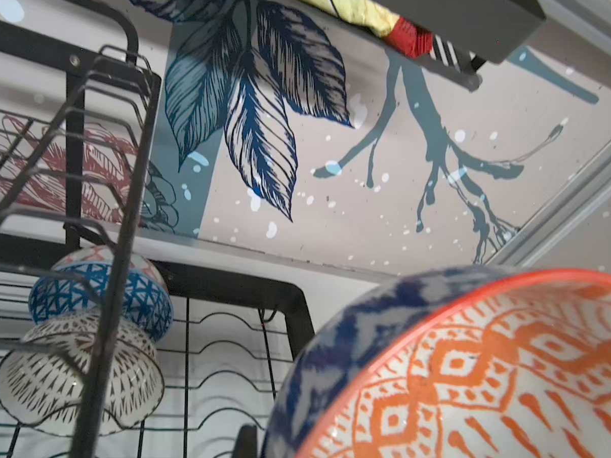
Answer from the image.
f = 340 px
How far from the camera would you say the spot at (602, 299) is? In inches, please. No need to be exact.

Approx. 4 inches.

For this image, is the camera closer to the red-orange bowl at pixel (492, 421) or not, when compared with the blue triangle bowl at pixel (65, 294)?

Yes.

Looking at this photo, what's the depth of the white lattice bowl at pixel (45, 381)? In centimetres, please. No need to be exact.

Approx. 25 centimetres.

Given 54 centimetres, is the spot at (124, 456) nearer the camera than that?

Yes.

